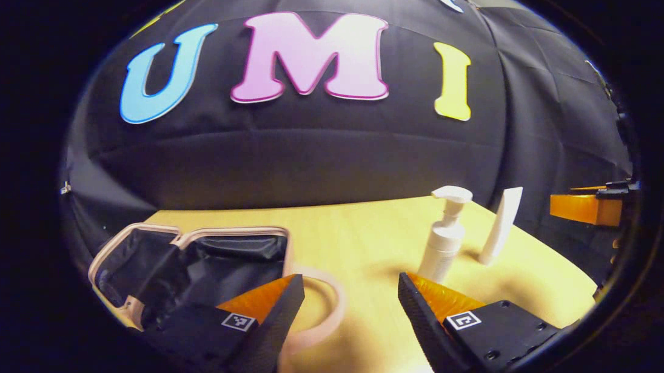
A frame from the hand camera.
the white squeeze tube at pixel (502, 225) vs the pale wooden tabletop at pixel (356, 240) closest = white squeeze tube
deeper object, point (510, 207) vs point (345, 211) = point (345, 211)
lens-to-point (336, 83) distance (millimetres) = 387
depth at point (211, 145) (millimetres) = 408
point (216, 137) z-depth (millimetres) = 401
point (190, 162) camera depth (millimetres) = 421
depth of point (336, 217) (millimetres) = 494
